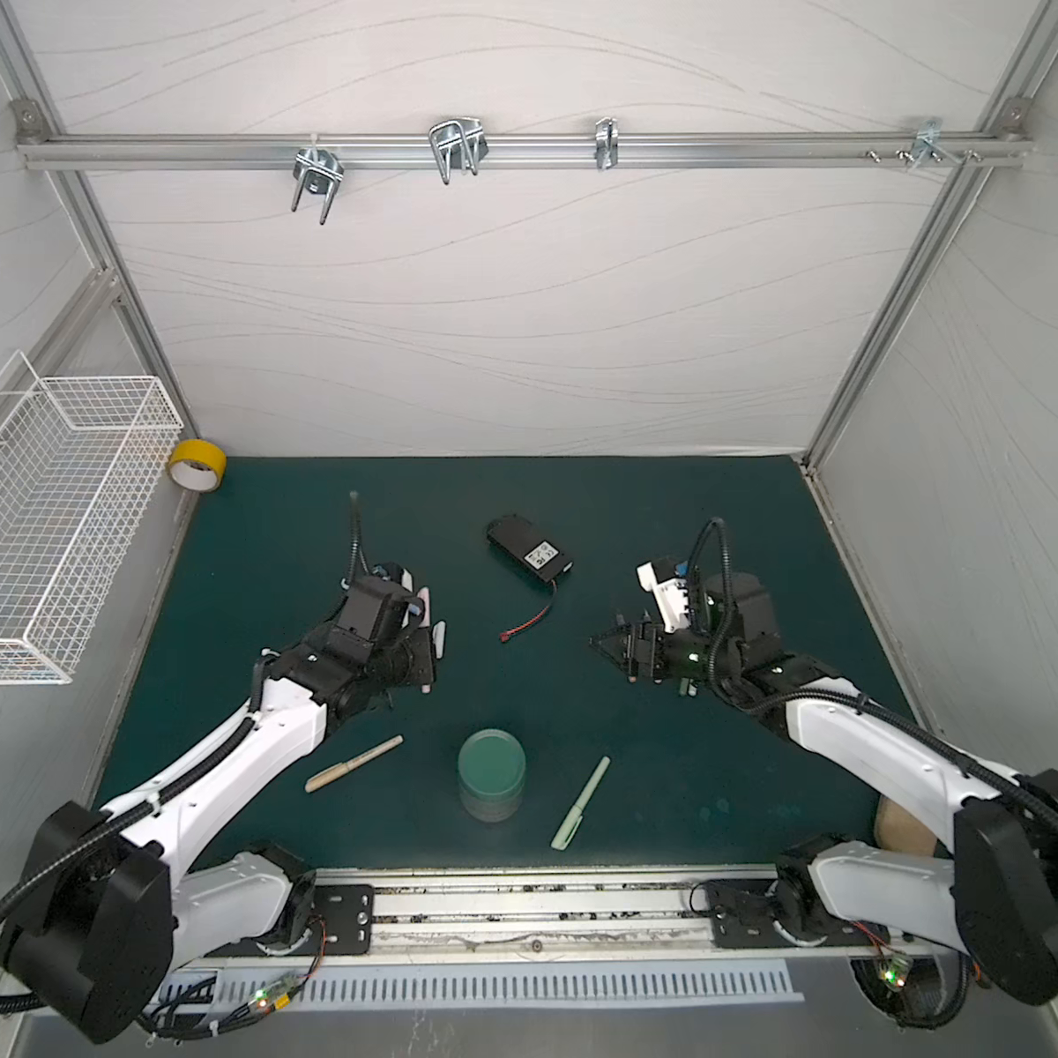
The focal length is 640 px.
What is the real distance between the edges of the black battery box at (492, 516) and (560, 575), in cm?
15.9
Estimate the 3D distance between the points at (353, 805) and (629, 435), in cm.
80.1
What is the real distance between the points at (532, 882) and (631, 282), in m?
0.845
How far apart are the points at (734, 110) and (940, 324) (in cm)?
44.3
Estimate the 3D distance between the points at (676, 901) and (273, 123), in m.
1.096
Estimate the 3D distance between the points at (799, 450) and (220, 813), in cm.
119.0
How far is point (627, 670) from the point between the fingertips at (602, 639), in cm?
8.8
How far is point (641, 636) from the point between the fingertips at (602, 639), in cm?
9.0
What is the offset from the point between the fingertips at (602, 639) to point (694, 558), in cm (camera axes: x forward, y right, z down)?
-9.5, 9.0, -11.3
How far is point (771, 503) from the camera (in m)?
1.210
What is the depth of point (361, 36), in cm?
74.7
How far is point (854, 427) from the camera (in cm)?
117.6
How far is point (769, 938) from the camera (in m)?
0.739
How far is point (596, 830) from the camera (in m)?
0.820
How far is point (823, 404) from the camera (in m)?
1.196
